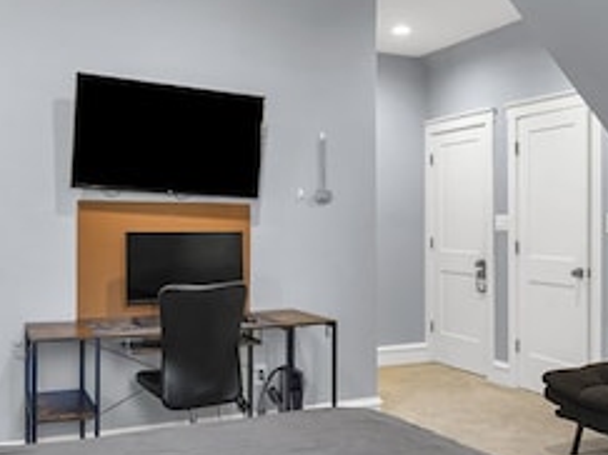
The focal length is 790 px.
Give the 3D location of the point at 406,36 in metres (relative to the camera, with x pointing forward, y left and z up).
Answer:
(6.33, -0.85, 1.55)

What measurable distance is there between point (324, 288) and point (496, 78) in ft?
7.82

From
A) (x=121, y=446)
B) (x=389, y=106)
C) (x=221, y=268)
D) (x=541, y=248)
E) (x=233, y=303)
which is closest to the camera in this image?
(x=121, y=446)

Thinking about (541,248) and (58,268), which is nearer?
(58,268)

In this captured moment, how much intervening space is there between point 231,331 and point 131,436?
1638mm

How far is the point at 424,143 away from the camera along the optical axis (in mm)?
7009

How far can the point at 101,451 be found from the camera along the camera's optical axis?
2.11 m

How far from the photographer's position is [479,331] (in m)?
6.33

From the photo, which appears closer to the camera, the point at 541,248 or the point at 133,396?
the point at 133,396

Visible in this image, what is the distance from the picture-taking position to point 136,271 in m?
4.40

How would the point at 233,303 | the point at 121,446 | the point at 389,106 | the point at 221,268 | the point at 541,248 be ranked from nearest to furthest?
1. the point at 121,446
2. the point at 233,303
3. the point at 221,268
4. the point at 541,248
5. the point at 389,106

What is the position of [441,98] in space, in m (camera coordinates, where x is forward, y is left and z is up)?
(6.83, -1.22, 1.13)

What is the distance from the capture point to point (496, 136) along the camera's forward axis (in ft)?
20.1

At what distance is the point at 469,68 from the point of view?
6.43 m

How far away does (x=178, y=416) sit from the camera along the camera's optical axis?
15.1 ft

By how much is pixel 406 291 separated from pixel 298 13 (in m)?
2.95

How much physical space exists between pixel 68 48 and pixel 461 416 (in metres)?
3.21

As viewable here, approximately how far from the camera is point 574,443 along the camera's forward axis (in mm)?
4154

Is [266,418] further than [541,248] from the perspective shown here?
No

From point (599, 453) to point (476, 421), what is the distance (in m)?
0.95

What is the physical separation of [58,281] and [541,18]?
279 cm

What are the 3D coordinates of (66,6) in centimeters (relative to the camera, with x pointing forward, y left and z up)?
(435, 125, 118)

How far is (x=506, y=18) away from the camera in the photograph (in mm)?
5747
